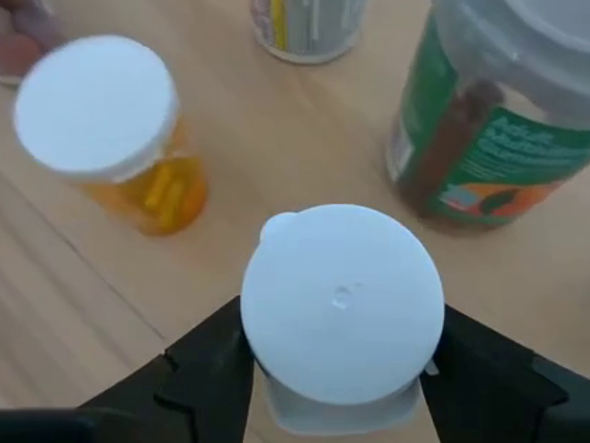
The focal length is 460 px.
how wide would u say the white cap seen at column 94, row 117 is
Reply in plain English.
Something like 1.8 in.
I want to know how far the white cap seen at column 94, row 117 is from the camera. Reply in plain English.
5.1 in.
